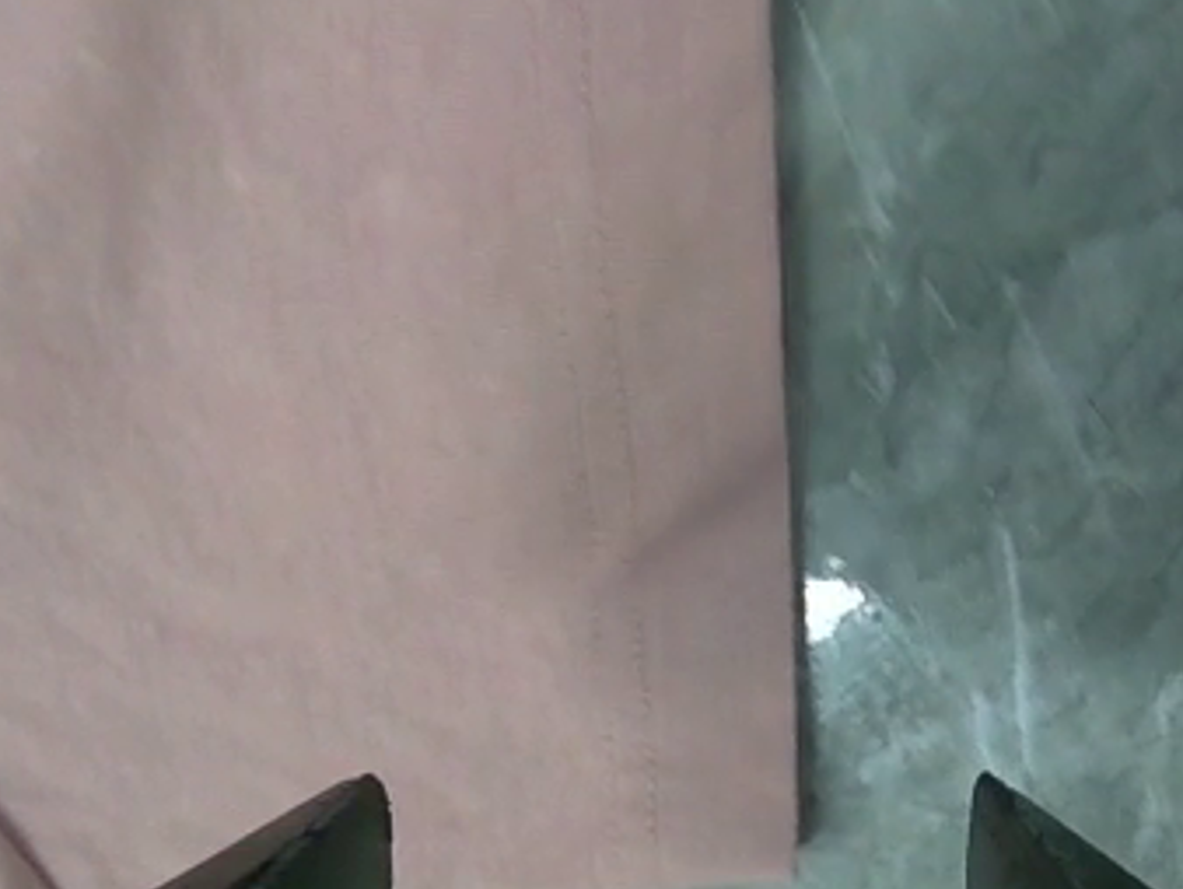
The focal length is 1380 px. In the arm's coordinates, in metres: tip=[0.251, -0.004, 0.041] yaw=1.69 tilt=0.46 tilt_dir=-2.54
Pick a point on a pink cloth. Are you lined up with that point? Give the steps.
Pink cloth: pixel (176, 267)
Spot straight below the gripper: (736, 679)
Error right in the picture ≈ -0.069 m
Error up in the picture ≈ 0.050 m
Picture right, in the arm's axes = (cos(yaw), sin(yaw)) = (cos(1.69), sin(1.69)) = (-0.119, 0.993)
Picture up, in the arm's axes = (-sin(yaw), cos(yaw)) = (-0.993, -0.119)
Move = error right × picture right + error up × picture up = -0.069 × (-0.119, 0.993) + 0.050 × (-0.993, -0.119) = (-0.041, -0.074) m
New position = tip + move = (0.251, -0.004) + (-0.041, -0.074) = (0.210, -0.078) m
Length of the move = √((-0.041)² + (-0.074)²) = 0.085 m
Lined up (within 0.02 m)? 0.085 ≥ 0.02, so no
